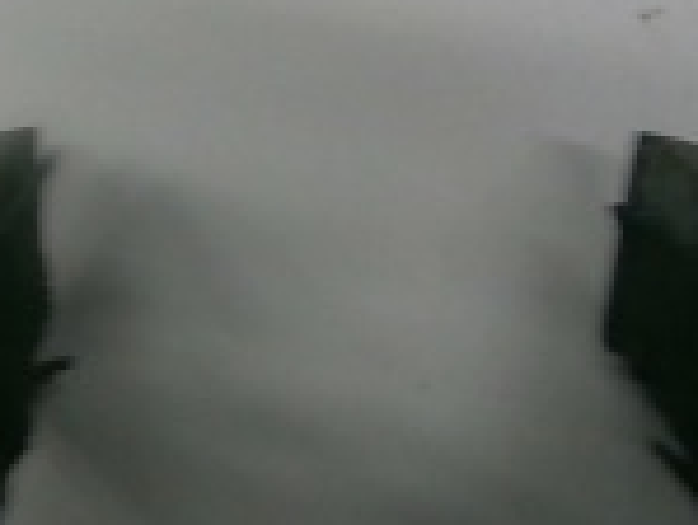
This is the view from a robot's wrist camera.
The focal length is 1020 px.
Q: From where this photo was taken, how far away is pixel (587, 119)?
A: Maybe 11.5 centimetres.
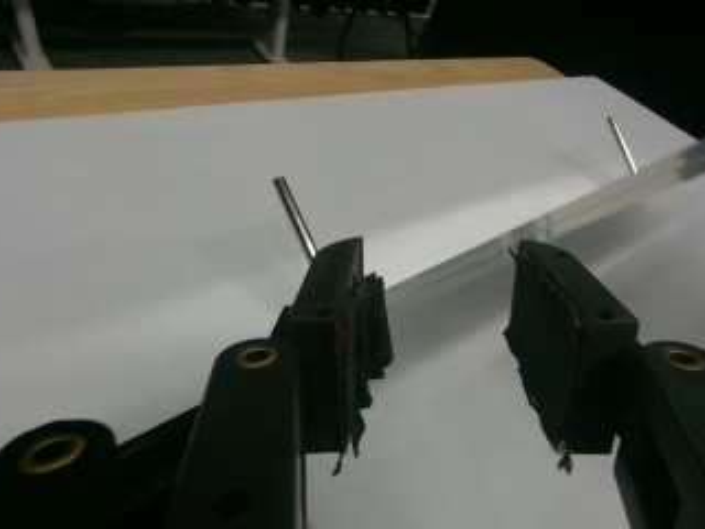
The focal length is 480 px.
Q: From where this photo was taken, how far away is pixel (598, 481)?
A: Maybe 19.0 centimetres.
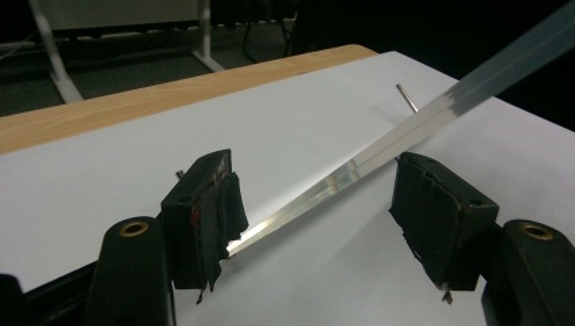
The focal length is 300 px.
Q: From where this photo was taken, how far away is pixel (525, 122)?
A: Maybe 47.5 centimetres.
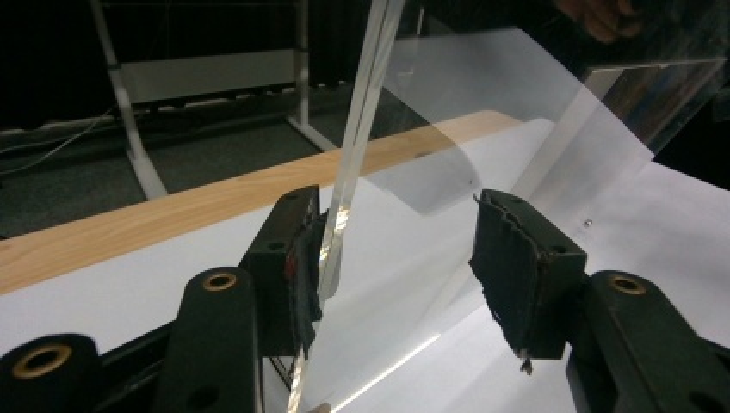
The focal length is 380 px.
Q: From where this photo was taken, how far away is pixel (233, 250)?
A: Maybe 29.9 centimetres.
